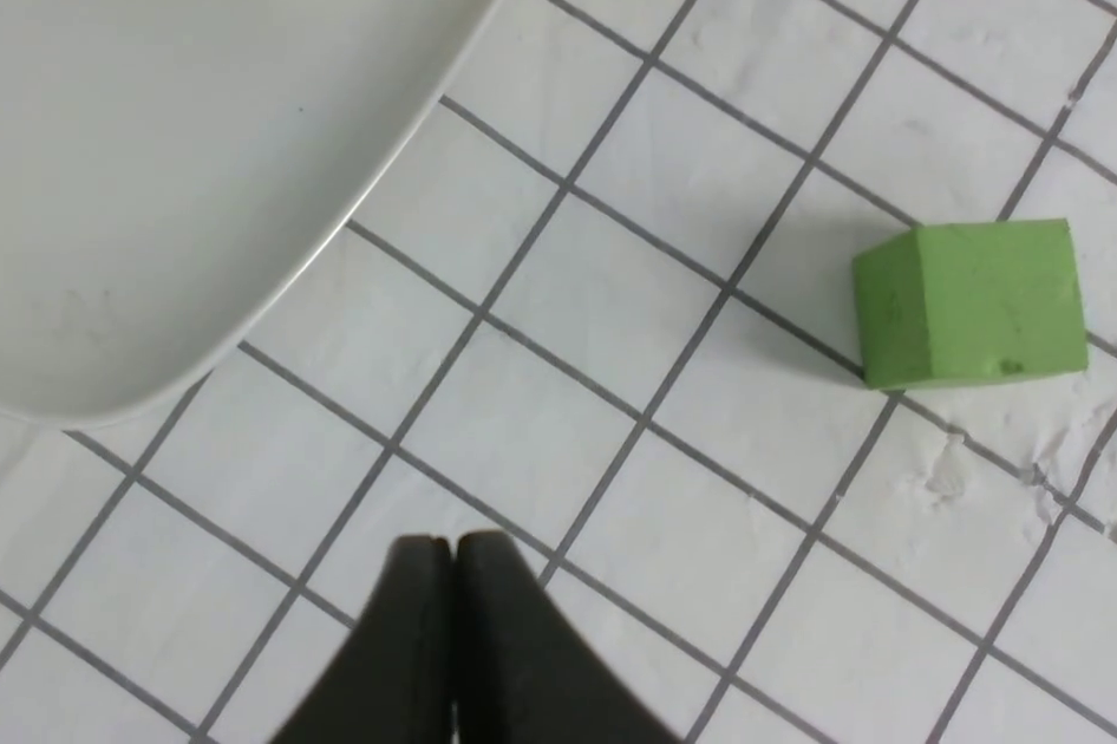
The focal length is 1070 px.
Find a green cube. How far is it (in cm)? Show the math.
Pixel: (966, 287)
Opposite edges: (961, 225), (977, 383)
Apparent size = sqrt((977 - 961)^2 + (383 - 225)^2) = 159 px
Physical size ≈ 3.5 cm
Distance from the camera = focal length * physical size / apparent size = 1070 * 3.5 / 159 = 23.6 cm
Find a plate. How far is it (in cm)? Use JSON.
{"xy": [27, 113], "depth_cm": 27.0}
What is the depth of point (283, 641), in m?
0.257
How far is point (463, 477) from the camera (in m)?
0.264
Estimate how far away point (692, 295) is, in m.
0.272
